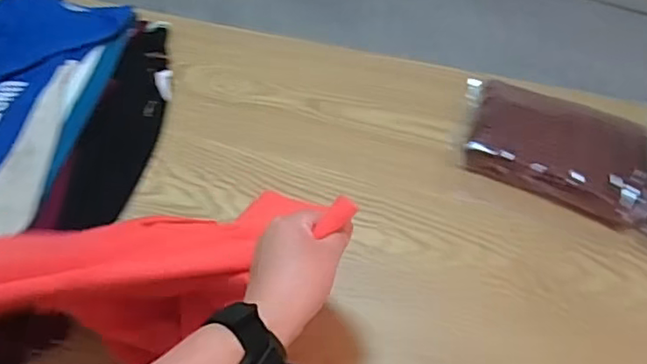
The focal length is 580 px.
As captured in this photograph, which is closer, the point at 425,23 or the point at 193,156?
the point at 193,156

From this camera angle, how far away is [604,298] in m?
0.704

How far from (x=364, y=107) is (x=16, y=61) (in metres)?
0.501

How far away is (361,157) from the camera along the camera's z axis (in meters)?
0.817

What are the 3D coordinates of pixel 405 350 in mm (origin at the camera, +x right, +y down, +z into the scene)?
(92, 186, 664)

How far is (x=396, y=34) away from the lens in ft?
7.188

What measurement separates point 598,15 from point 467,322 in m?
1.810

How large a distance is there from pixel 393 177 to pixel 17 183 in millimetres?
484

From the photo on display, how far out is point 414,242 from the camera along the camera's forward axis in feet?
2.416

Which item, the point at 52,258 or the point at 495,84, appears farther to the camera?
the point at 495,84

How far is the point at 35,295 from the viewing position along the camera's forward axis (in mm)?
552

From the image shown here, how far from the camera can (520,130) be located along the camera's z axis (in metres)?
0.800

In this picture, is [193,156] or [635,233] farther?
[193,156]

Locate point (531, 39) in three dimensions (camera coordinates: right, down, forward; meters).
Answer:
(0.775, -0.529, 2.108)

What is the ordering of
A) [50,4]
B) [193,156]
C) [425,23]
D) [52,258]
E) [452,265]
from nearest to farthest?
[52,258], [452,265], [193,156], [50,4], [425,23]

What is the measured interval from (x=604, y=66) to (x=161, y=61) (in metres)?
1.746

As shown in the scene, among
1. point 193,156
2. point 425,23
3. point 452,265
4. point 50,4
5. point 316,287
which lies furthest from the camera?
point 425,23

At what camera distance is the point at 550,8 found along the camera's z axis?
2073 mm

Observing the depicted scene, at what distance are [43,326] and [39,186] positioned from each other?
18.6 centimetres

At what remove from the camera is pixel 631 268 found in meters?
0.720

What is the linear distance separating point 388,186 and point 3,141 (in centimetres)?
51.0

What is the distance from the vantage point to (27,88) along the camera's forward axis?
0.805 metres

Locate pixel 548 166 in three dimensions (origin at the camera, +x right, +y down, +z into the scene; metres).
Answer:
(0.300, -0.021, 0.770)
